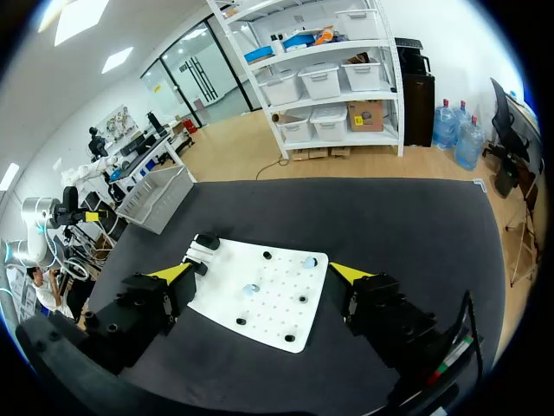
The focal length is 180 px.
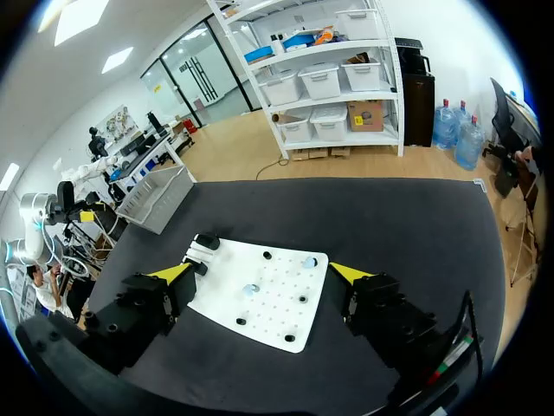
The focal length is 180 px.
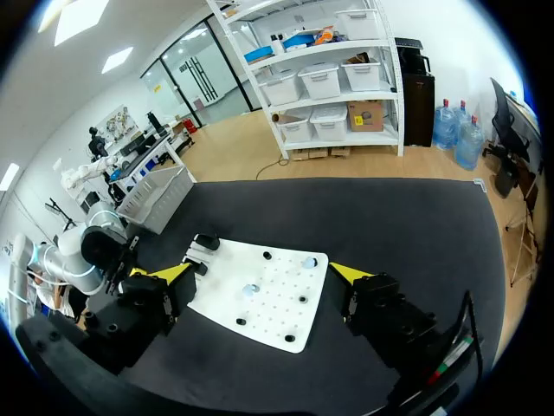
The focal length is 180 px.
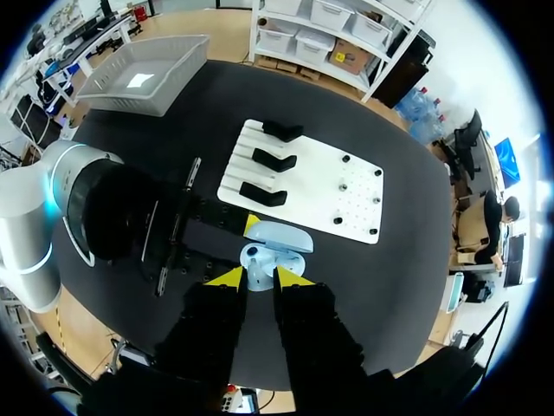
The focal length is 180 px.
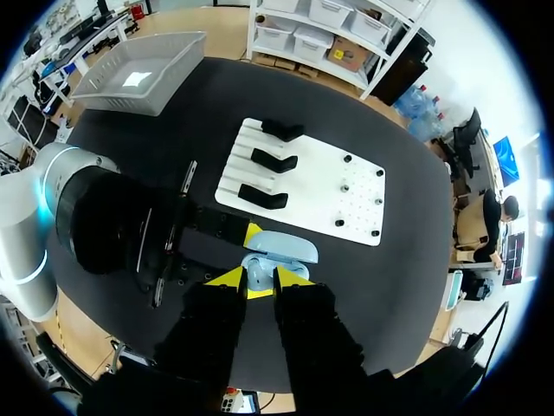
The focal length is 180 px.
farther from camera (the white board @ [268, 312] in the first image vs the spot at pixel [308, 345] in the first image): the white board @ [268, 312] in the first image
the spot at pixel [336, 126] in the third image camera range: 135 cm
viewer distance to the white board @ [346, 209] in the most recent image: 29 cm
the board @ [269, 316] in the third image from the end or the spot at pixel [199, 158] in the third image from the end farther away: the spot at pixel [199, 158] in the third image from the end
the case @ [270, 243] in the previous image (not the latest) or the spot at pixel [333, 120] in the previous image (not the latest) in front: the case @ [270, 243] in the previous image (not the latest)
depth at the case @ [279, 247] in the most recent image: 11 cm
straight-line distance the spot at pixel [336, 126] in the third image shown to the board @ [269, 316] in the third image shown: 149 cm
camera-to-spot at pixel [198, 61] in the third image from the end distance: 275 cm
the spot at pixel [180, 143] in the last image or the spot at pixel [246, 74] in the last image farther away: the spot at pixel [246, 74] in the last image
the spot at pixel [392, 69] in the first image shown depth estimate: 101 cm
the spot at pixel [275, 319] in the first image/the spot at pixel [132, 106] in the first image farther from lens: the spot at pixel [132, 106] in the first image
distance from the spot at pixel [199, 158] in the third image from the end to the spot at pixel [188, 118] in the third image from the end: 208 cm
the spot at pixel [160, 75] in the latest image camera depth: 22 cm
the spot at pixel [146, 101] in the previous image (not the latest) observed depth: 24 cm
